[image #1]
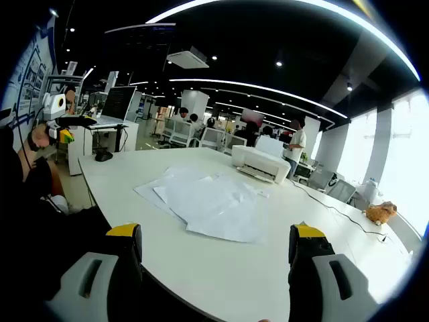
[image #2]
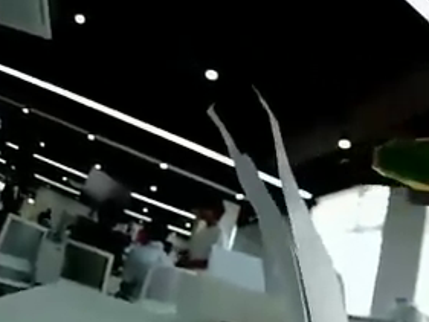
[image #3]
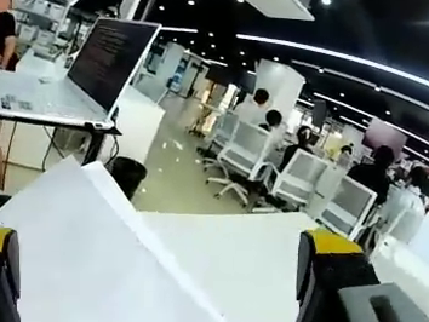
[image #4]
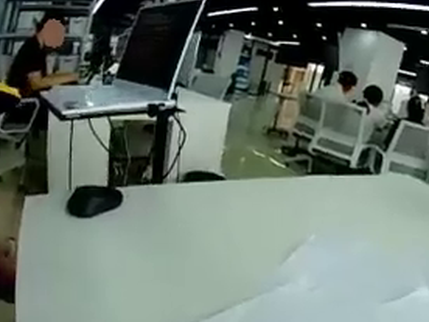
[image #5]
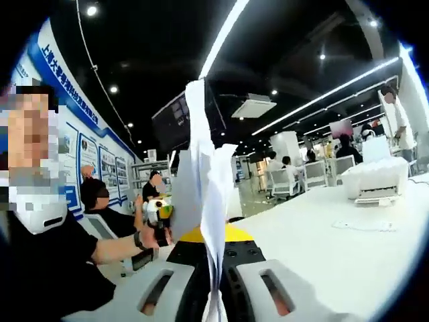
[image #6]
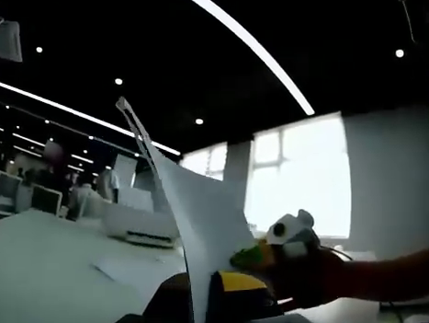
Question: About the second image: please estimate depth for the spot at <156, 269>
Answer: The camera is 2.394 meters from the spot at <156, 269>.

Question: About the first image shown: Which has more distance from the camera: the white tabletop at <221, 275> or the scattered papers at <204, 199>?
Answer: I'd go with the scattered papers.

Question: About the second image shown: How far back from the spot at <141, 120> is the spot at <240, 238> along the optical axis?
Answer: Looks like 1.449 meters.

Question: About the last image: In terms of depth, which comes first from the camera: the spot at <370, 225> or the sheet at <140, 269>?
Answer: The sheet at <140, 269> sits closer.

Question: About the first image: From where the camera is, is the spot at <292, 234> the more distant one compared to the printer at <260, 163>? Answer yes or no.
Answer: No

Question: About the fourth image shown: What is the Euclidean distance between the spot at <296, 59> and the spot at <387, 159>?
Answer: It comes to 2.991 meters.

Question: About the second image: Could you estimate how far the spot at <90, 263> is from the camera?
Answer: That's 2.264 meters.

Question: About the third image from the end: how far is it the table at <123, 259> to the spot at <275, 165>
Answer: About 3.439 meters, straight-line.

